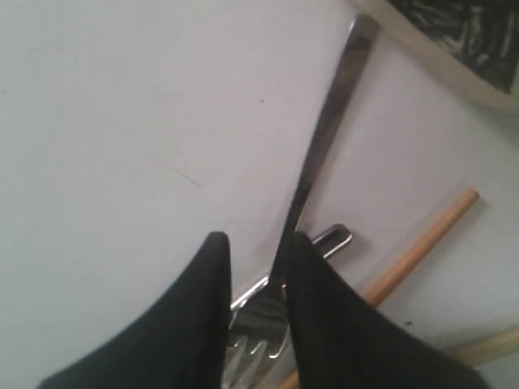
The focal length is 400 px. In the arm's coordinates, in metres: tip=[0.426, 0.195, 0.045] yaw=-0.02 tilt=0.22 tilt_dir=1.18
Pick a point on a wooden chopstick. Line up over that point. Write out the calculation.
Wooden chopstick: at (392, 279)
Going straight down, the gripper lands at: (246, 241)
Offset right in the image ≈ 0.061 m
Offset up in the image ≈ -0.017 m
Image right, in the arm's axes = (cos(yaw), sin(yaw)) = (cos(-0.02), sin(-0.02)) = (1.000, -0.020)
Image up, in the arm's axes = (-sin(yaw), cos(yaw)) = (0.020, 1.000)
Move = offset right × image right + offset up × image up = 0.061 × (1.000, -0.020) + (-0.017) × (0.020, 1.000) = (0.061, -0.018) m
Target = tip + move = (0.426, 0.195) + (0.061, -0.018) = (0.487, 0.177) m
Distance to move = √(0.061² + (-0.018)²) = 0.064 m
Lined up before moving (within 0.02 m)? 0.064 ≥ 0.02, so no
